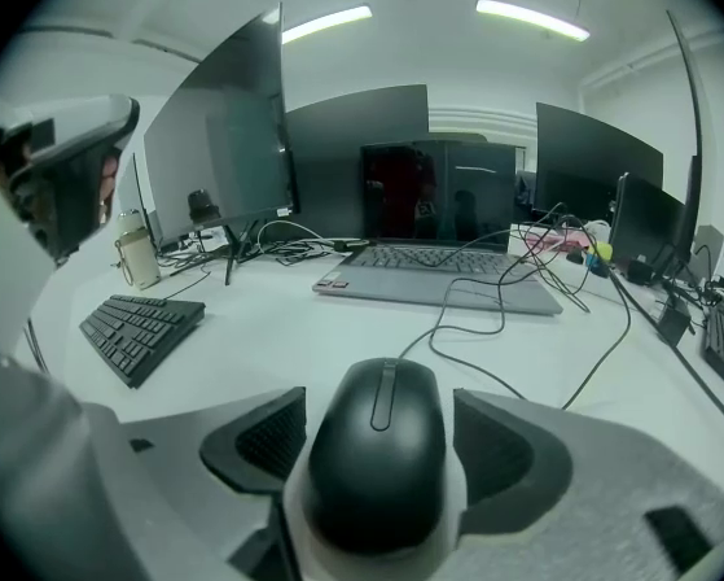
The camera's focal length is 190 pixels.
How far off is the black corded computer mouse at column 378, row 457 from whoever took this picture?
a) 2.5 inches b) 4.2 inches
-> a
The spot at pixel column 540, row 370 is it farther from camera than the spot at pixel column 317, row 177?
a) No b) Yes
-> a
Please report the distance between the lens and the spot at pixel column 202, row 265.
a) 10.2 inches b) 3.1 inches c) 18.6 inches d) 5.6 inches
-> c
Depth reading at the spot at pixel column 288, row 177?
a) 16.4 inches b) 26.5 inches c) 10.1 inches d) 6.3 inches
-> c
